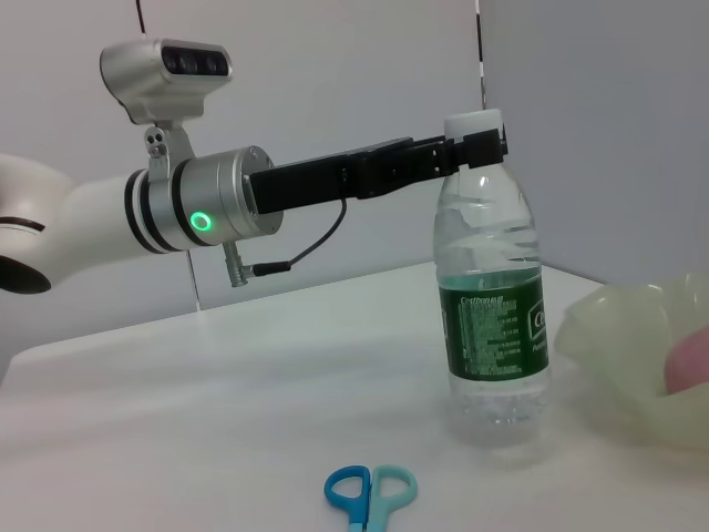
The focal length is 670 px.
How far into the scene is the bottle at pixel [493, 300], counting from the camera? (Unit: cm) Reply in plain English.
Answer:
Seen from the camera, the bottle at pixel [493, 300] lies at a depth of 38.9 centimetres.
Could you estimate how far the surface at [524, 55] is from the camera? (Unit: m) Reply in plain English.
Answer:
In this image, the depth of the surface at [524, 55] is roughly 0.775 metres.
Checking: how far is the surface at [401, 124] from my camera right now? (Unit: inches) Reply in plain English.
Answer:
Relative to the camera, the surface at [401, 124] sits at a depth of 33.5 inches.
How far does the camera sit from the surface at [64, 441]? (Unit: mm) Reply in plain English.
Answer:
The estimated depth of the surface at [64, 441] from the camera is 507 millimetres.
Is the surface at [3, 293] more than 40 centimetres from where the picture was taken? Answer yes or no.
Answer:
Yes
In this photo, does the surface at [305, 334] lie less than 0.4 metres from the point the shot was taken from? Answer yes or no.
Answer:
No
